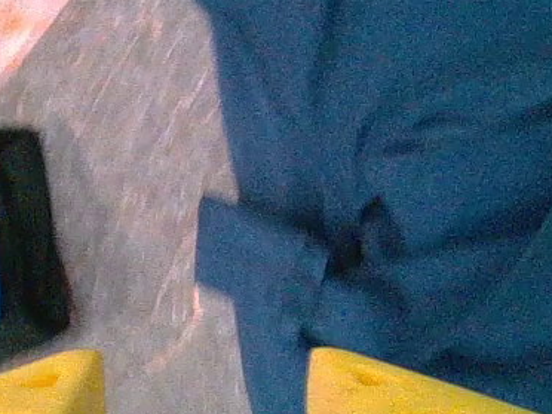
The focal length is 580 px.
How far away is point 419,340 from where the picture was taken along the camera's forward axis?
0.266m

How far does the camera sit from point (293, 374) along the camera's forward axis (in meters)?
0.321

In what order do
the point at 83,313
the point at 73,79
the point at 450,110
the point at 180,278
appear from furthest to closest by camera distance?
the point at 83,313 > the point at 73,79 > the point at 180,278 > the point at 450,110

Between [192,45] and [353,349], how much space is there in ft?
0.726

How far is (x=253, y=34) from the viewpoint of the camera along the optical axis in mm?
322

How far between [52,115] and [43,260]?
13.6 centimetres

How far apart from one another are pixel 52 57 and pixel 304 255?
34.2 centimetres

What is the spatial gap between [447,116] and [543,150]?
40 mm

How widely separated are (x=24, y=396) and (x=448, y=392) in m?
0.054

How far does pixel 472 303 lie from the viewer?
0.861 feet

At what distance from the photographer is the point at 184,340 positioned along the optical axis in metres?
0.437

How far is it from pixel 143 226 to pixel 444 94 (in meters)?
0.268

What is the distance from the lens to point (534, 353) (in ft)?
0.842

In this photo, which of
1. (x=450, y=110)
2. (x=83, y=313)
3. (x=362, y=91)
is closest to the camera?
(x=450, y=110)

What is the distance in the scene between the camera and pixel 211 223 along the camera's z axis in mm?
332

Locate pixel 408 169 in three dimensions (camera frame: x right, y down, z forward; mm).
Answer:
(59, -17, 270)

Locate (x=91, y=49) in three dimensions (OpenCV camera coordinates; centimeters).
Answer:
(-15.2, -13.0, 45.8)

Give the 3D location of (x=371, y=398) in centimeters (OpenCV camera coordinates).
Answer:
(1.2, 2.4, 7.7)

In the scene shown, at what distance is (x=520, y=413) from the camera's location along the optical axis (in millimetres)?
76

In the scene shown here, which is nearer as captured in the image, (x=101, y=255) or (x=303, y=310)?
(x=303, y=310)

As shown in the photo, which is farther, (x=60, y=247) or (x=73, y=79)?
(x=60, y=247)

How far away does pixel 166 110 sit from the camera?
1.339 feet

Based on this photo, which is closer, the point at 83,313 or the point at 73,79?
the point at 73,79
